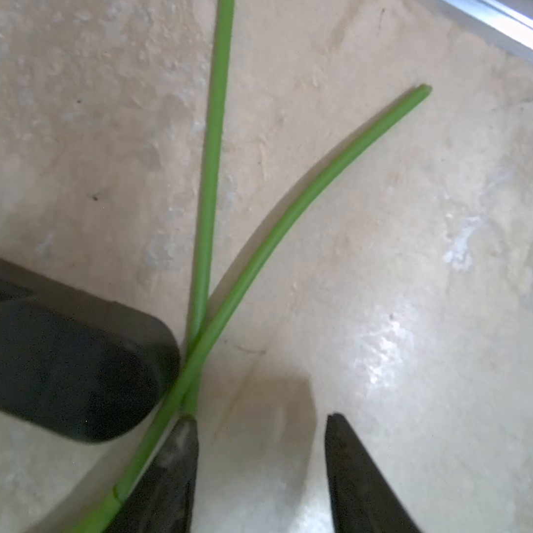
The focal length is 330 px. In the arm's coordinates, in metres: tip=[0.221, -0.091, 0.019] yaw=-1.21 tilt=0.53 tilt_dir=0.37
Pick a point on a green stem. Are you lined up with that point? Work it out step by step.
Green stem: at (200, 349)
Where the gripper would land: (261, 415)
Gap right in the picture ≈ -0.019 m
Gap up in the picture ≈ 0.020 m
Picture right, in the arm's axes = (cos(yaw), sin(yaw)) = (cos(-1.21), sin(-1.21)) = (0.353, -0.936)
Picture up, in the arm's axes = (-sin(yaw), cos(yaw)) = (0.936, 0.353)
Move = gap right × picture right + gap up × picture up = -0.019 × (0.353, -0.936) + 0.020 × (0.936, 0.353) = (0.012, 0.025) m
Target = tip + move = (0.221, -0.091) + (0.012, 0.025) = (0.233, -0.066) m
Length of the move = √(0.012² + 0.025²) = 0.028 m
Lined up (within 0.02 m)? 0.028 ≥ 0.02, so no
